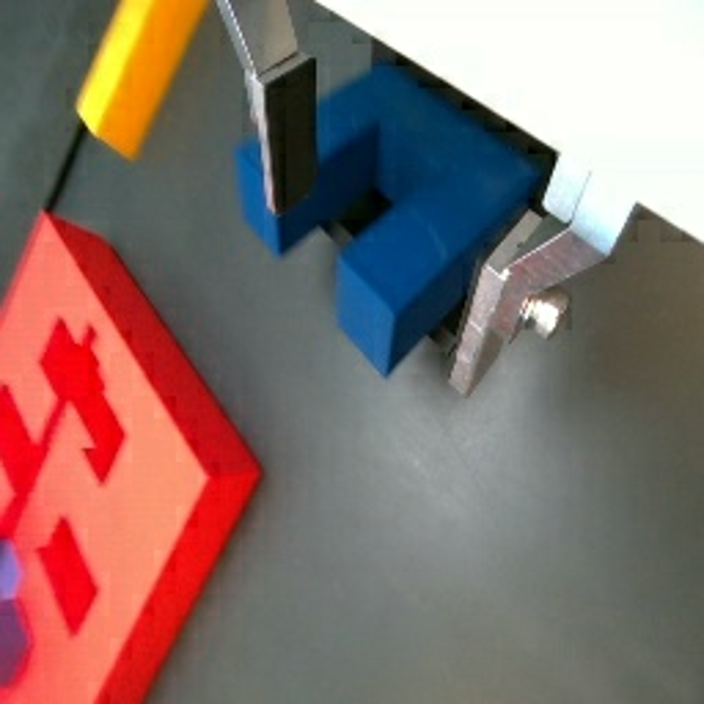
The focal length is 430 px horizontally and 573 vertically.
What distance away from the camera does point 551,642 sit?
0.664 ft

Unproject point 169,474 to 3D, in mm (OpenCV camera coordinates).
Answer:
(-101, 52, 248)

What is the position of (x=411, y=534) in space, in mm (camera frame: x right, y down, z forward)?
(37, 74, 237)

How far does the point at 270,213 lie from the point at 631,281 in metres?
0.170

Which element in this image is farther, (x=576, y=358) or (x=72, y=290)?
(x=72, y=290)

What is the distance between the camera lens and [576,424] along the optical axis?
0.679 feet

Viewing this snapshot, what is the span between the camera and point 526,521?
0.212m

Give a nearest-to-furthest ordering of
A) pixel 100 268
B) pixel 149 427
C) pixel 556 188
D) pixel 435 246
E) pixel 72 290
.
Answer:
1. pixel 556 188
2. pixel 435 246
3. pixel 149 427
4. pixel 72 290
5. pixel 100 268

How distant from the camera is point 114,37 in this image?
341 mm

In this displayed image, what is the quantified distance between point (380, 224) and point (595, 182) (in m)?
0.096

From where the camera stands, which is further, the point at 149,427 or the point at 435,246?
the point at 149,427

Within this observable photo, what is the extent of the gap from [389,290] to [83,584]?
284 mm

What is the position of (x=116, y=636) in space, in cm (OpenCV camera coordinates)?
(-13.6, 12.6, 25.5)

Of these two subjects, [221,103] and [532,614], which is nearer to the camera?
[532,614]

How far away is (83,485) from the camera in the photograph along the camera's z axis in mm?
281

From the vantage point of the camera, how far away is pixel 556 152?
191mm

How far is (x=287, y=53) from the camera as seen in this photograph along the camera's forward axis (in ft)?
0.490

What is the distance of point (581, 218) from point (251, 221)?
156mm

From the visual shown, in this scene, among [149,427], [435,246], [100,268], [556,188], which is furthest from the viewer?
[100,268]

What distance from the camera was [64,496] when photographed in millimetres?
289

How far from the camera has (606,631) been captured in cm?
19.3

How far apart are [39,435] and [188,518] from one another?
0.151 metres
